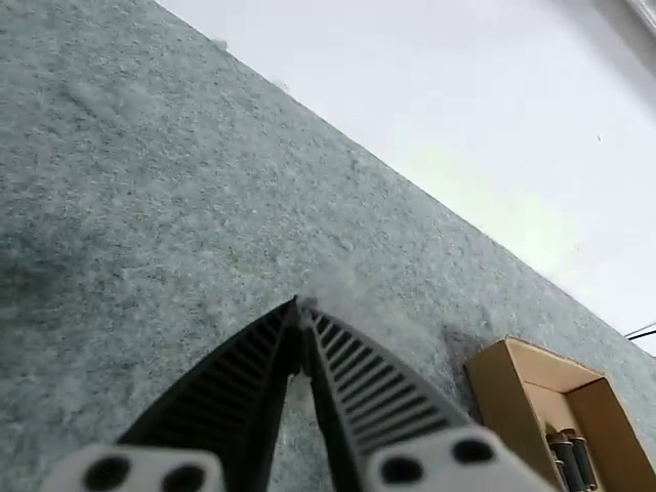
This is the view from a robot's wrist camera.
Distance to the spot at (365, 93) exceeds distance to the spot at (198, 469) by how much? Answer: Approx. 36.5 centimetres.
